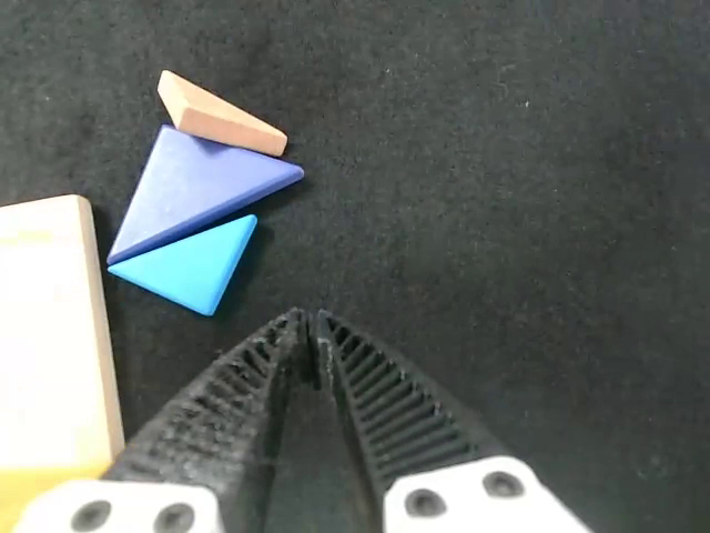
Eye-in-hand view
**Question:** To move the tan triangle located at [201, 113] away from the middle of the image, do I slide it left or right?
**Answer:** left

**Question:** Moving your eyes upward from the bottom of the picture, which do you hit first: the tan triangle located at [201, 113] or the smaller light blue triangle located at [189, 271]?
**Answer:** the smaller light blue triangle

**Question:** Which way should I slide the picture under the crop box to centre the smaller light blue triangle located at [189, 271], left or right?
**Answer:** right

